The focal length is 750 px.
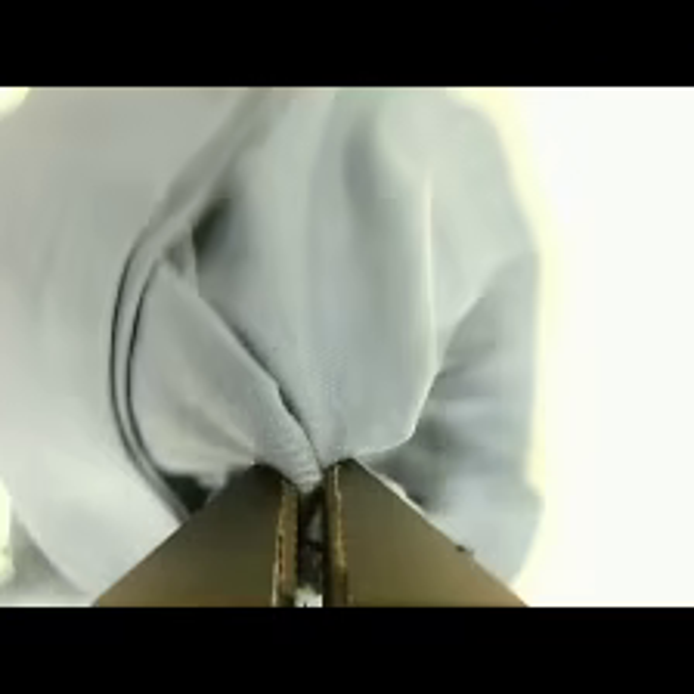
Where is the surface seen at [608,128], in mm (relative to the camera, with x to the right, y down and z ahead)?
(135, -109, 352)

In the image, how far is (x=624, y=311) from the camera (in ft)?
1.22

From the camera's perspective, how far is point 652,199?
36.4 centimetres

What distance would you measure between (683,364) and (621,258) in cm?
6.7

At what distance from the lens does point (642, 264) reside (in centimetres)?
37.0

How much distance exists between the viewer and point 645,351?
376mm

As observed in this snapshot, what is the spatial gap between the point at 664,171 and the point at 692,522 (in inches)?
7.17

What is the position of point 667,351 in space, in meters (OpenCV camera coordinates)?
(0.175, -0.004, 0.379)

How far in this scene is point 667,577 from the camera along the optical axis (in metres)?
0.38

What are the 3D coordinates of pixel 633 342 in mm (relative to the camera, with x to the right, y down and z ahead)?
(156, -8, 373)

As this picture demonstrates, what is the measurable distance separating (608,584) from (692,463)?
0.08 meters

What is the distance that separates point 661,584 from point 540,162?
0.729ft

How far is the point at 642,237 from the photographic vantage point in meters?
0.37

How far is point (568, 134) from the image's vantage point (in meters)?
0.35

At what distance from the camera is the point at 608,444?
37.4 centimetres

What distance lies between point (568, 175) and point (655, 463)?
0.15 m

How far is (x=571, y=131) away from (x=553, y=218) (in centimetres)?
4.1

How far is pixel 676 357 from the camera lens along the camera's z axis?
1.252 ft
